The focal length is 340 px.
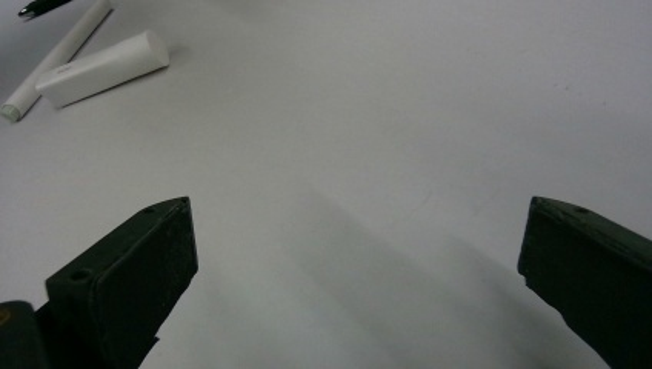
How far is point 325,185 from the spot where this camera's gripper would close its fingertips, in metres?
0.041

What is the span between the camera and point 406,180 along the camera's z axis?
143 mm

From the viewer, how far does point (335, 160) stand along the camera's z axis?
158 millimetres

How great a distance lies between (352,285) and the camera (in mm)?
125

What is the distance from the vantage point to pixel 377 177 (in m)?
0.147

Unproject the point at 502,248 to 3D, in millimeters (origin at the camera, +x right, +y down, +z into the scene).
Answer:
(63, 23, 119)

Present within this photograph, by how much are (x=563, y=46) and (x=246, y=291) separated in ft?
0.611

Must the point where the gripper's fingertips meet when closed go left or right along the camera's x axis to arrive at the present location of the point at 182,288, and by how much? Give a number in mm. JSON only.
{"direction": "left", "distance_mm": 44}

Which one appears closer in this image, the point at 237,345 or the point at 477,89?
the point at 237,345

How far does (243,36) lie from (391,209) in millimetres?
172

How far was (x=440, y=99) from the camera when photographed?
162 millimetres

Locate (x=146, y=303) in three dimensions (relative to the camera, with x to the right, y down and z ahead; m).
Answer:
(-0.036, 0.024, 0.068)

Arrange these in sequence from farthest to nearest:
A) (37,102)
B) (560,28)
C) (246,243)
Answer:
(37,102), (560,28), (246,243)

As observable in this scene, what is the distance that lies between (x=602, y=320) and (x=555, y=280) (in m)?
0.012

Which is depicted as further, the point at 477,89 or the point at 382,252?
the point at 477,89

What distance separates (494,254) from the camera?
11.9cm

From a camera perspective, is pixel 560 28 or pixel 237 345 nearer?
pixel 237 345

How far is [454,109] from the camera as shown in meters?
0.157

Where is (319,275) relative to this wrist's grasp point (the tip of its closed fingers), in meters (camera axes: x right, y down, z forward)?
(-0.011, 0.029, 0.018)

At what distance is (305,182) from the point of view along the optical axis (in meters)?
0.155

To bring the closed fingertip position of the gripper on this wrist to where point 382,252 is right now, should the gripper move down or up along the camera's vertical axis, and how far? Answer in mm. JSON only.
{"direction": "down", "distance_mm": 20}

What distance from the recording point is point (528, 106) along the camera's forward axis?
14.8 cm

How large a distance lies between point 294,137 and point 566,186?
0.119m

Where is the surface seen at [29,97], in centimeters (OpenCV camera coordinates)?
(-22.4, -6.6, 25.2)

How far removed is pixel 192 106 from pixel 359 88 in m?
0.103

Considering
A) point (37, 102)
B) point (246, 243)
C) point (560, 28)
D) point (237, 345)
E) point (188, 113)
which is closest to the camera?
point (237, 345)

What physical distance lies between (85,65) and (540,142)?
275 millimetres
